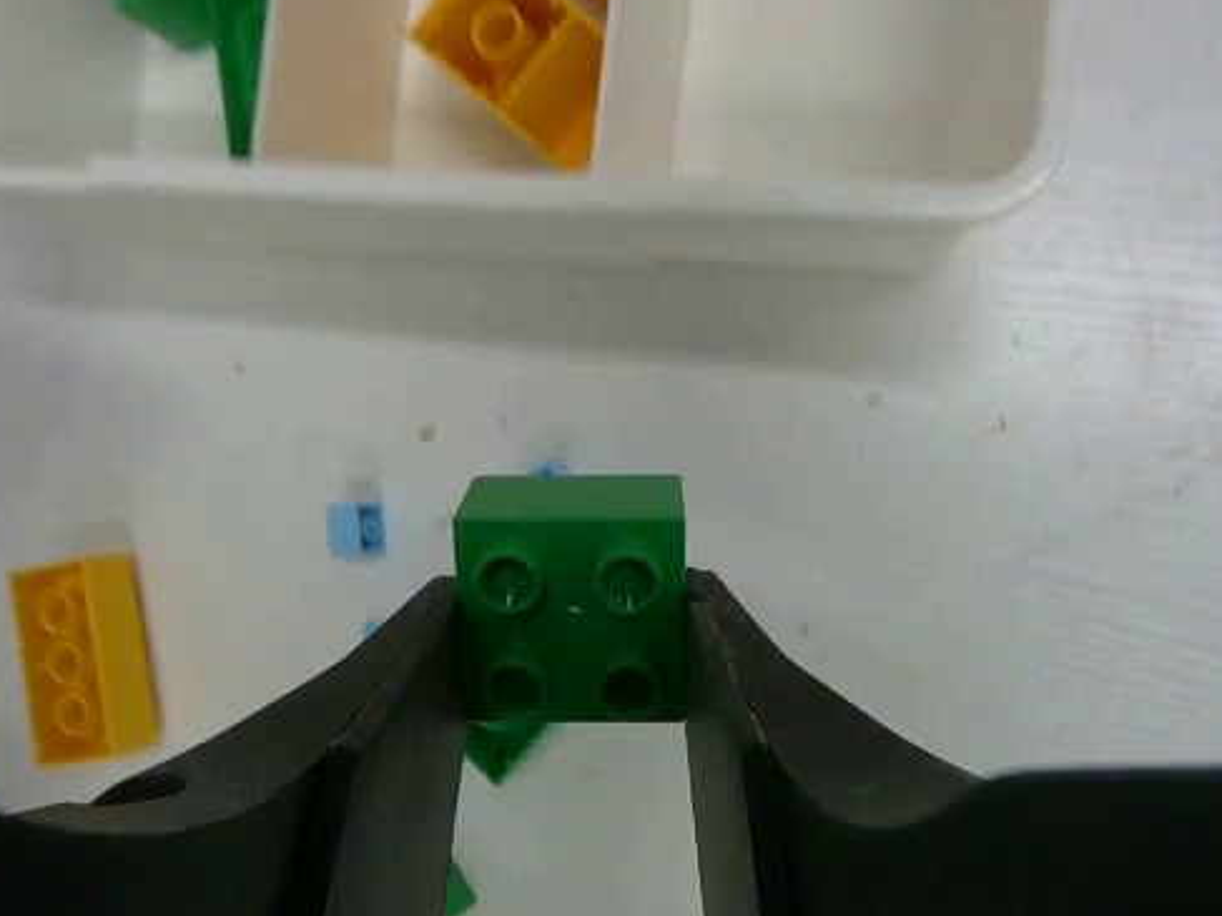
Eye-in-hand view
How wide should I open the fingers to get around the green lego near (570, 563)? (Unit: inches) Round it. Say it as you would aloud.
one inch
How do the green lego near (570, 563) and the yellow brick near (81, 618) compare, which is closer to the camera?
the green lego
